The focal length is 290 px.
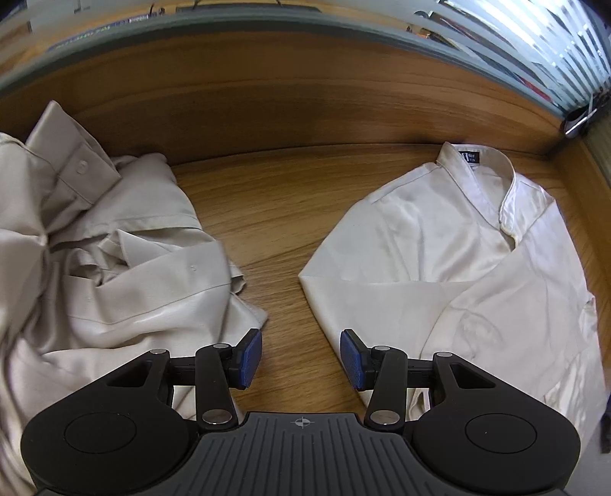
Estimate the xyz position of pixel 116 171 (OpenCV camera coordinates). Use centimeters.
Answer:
(-14.0, -6.8, 17.0)

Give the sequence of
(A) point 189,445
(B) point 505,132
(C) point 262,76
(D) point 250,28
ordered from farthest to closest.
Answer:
(B) point 505,132, (C) point 262,76, (D) point 250,28, (A) point 189,445

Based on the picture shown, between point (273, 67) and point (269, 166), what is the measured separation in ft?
0.30

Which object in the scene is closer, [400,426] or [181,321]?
[400,426]

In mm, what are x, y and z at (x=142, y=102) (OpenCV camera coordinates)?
(-112, -111, 152)

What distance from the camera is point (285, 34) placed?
14.3cm

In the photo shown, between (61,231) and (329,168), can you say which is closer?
(61,231)

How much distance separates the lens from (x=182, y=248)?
6.56 inches

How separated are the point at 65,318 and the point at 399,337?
0.24m

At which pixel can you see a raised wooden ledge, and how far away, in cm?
[305, 107], 21.3 cm

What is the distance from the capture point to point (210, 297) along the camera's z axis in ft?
0.54

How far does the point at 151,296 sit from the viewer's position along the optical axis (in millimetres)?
151

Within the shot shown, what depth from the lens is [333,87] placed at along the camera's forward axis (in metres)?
0.20

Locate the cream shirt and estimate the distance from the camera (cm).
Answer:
(458, 260), 24.2 cm

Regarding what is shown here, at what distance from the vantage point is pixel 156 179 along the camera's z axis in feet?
0.59

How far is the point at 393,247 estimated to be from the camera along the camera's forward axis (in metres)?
0.23

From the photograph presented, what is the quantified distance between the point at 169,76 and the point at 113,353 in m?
0.18

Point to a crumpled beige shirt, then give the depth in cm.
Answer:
[107,248], 14.2 cm

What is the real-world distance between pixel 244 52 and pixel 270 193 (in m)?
0.12

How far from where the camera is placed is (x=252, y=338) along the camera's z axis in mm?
118
